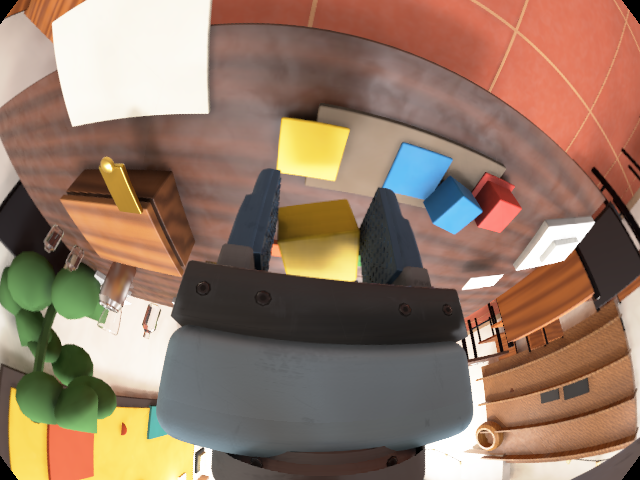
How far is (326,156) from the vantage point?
206 millimetres

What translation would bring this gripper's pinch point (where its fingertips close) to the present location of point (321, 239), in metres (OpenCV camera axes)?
(-0.001, 0.020, -0.004)

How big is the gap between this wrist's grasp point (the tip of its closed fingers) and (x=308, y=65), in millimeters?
122

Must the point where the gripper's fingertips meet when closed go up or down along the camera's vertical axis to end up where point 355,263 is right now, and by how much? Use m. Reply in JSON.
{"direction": "down", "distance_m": 0.035}

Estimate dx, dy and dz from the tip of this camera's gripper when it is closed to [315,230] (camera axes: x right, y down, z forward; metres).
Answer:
(-0.005, 0.015, -0.002)

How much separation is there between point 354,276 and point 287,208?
6.2cm

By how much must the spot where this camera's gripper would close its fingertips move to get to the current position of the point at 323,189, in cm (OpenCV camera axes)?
(0.2, -3.6, 12.6)

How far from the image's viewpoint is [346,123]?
7.19 inches

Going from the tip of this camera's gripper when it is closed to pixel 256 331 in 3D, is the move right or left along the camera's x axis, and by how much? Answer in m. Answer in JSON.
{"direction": "left", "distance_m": 0.019}

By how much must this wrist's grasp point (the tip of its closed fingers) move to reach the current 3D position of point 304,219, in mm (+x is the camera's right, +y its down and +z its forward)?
(-11, 8, 6)

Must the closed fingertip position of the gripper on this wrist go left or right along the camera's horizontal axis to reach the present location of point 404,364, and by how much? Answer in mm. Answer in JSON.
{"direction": "right", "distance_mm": 21}

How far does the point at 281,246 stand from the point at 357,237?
0.042 meters

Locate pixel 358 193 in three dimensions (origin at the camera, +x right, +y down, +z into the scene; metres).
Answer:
(0.042, -0.050, 0.245)

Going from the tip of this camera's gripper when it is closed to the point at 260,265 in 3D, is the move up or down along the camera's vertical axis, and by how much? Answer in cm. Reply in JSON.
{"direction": "down", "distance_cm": 3.0}

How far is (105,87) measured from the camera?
128 mm

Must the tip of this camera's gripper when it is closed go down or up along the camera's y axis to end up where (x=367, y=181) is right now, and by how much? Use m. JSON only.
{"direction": "up", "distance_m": 0.040}

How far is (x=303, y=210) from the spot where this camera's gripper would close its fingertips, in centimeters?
1.8

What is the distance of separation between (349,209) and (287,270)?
5.3 centimetres

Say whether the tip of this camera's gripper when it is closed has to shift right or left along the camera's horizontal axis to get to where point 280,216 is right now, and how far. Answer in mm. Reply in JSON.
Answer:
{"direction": "left", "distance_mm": 26}

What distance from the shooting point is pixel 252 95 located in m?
0.170
